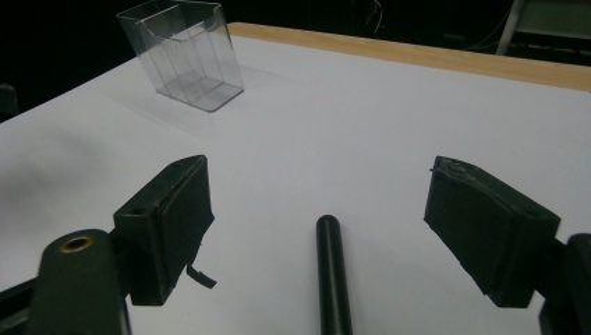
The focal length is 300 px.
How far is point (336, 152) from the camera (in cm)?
27.1
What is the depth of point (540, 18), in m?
1.216
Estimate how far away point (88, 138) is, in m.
0.347
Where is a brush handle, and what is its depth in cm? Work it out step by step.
Location: (332, 272)
Endpoints: (319, 276), (345, 274)
Apparent span = √((345 - 319)² + (276 - 274)²) = 26 px
Real span ≈ 1.5 cm
Distance from the camera = focal length · real span / apparent span = 300 · 1.5 / 26 = 17.3 cm
